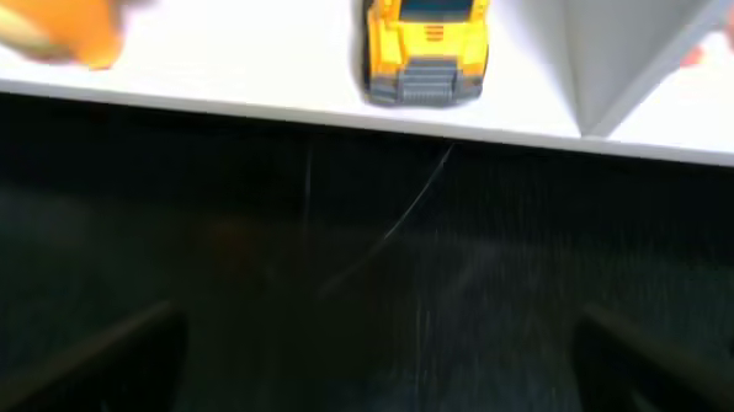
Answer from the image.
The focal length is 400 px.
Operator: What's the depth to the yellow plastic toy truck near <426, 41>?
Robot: It's roughly 17.6 centimeters from the lens.
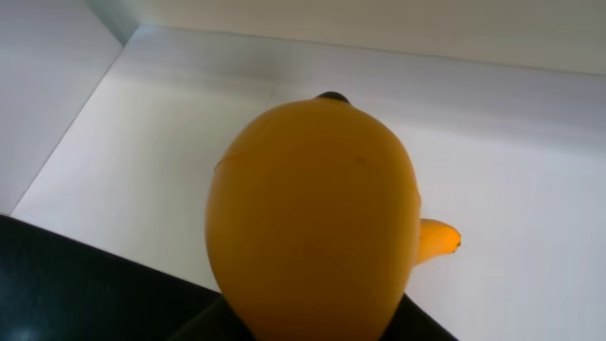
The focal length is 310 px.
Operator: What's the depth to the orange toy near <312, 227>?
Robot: It's roughly 6.8 centimeters from the lens.
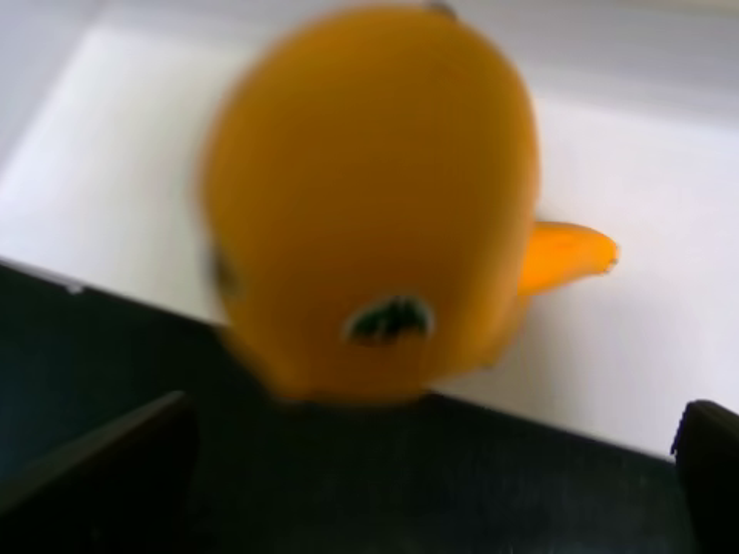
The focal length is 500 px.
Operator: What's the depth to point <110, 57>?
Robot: It's roughly 28.2 centimeters from the lens.
